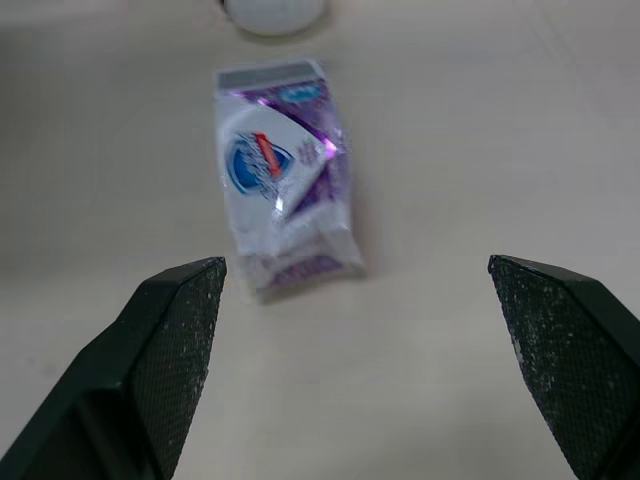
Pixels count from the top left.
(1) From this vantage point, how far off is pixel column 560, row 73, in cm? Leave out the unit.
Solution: 23.9
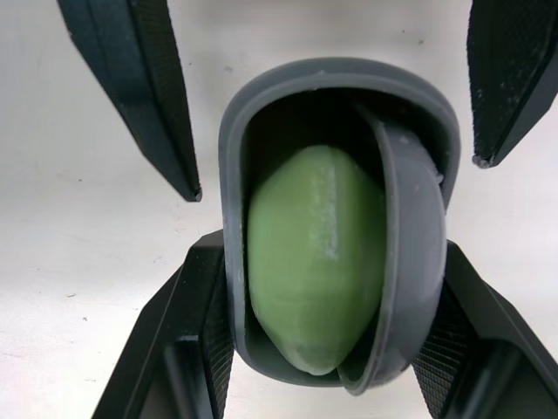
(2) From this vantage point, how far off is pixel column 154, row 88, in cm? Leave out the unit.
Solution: 6.1
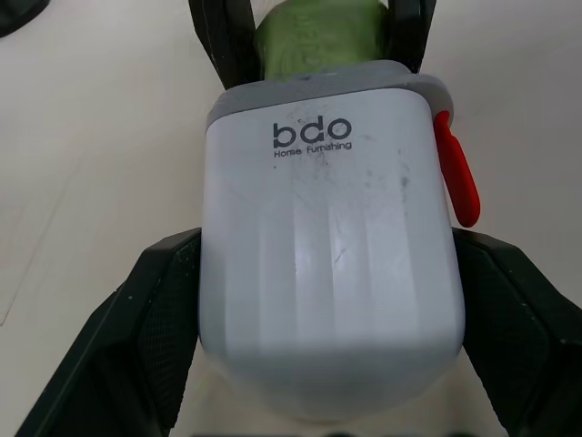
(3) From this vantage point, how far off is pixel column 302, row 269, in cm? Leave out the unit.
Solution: 7.3
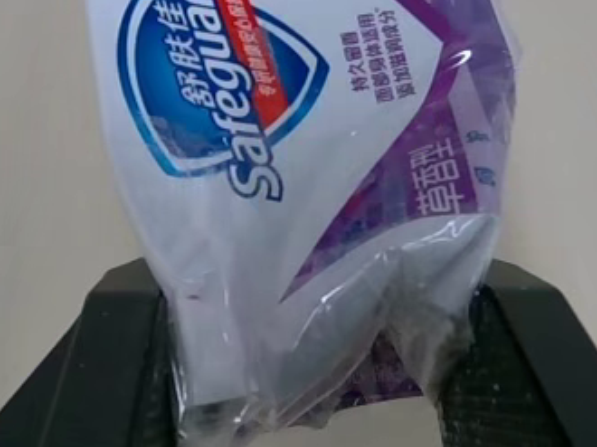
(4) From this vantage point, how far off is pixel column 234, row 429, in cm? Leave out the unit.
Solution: 7.8
